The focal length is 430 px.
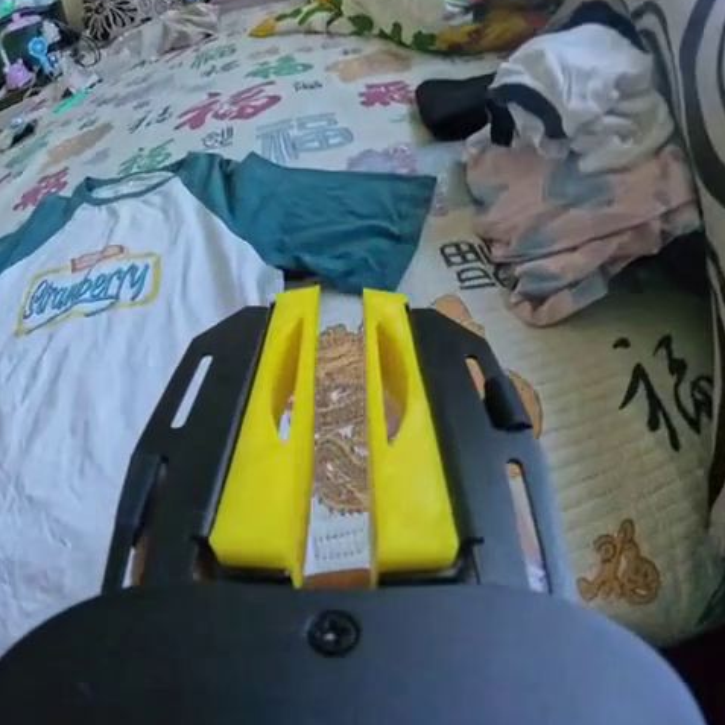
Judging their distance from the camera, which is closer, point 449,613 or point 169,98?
point 449,613

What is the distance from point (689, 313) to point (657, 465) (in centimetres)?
15.8

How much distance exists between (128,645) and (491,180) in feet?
1.382

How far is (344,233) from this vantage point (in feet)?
1.296

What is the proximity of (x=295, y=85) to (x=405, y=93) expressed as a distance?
21.4 centimetres

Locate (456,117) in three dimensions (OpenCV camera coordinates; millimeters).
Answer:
(122, -303, 472)

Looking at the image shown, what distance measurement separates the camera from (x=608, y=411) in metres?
0.274

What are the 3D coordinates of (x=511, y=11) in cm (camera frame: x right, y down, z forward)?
(31.4, -69.0, 64.4)

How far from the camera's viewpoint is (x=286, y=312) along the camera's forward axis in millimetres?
107

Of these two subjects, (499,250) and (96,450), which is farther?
(499,250)

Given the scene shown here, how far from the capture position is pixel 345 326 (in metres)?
0.337

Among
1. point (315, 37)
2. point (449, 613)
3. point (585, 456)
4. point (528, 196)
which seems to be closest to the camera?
point (449, 613)

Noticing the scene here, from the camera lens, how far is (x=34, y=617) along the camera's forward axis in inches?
8.75

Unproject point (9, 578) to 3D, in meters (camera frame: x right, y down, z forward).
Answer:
(-0.259, 0.173, 0.234)

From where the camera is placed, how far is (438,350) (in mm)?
97

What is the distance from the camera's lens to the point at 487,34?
2.171 ft

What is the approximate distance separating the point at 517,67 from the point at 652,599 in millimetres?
411

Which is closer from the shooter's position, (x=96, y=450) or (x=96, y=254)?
(x=96, y=450)

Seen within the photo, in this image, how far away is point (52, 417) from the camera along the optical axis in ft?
1.012

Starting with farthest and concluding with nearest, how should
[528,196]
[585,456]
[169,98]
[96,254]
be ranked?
[169,98]
[96,254]
[528,196]
[585,456]

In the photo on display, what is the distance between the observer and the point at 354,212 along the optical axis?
0.413 m

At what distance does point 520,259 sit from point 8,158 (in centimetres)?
113.6

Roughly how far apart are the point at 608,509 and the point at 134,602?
267 mm
